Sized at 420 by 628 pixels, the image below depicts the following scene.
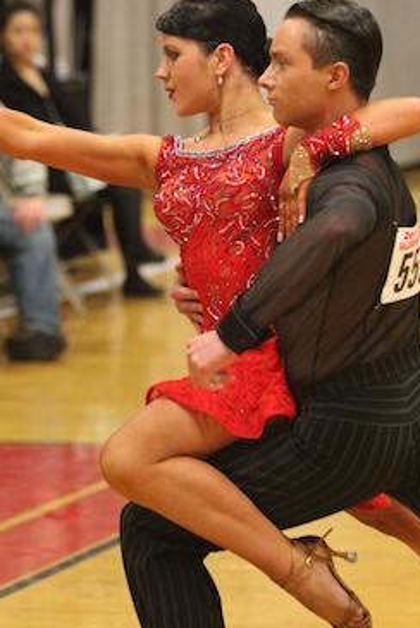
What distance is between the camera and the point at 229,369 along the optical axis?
5334 millimetres

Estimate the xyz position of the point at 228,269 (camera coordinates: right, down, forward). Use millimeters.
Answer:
(35, -86, 5552)

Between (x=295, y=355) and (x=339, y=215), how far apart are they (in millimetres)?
452

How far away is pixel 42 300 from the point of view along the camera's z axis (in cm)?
1324

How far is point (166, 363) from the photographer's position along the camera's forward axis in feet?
41.6

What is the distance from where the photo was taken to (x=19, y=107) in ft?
47.7

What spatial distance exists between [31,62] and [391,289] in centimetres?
971

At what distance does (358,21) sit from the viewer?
208 inches

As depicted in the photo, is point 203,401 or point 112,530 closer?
point 203,401

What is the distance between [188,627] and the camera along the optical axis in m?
5.44

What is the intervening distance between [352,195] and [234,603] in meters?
2.54

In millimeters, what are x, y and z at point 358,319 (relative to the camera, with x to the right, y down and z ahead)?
(274, 9, 5307)

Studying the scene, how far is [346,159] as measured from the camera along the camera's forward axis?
527 centimetres

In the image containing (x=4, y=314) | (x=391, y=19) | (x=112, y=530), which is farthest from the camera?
(x=391, y=19)

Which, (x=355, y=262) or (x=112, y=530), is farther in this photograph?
(x=112, y=530)

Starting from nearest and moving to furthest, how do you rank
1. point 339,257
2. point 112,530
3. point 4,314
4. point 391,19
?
point 339,257 < point 112,530 < point 4,314 < point 391,19

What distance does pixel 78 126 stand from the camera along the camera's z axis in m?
14.9

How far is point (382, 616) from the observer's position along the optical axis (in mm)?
7138

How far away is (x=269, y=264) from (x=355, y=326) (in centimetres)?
38

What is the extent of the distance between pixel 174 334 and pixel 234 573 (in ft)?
19.9

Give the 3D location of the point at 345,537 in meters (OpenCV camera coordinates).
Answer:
(0.40, 0.66, 8.46)

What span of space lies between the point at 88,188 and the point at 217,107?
31.6 ft

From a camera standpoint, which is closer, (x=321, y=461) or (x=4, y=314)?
(x=321, y=461)
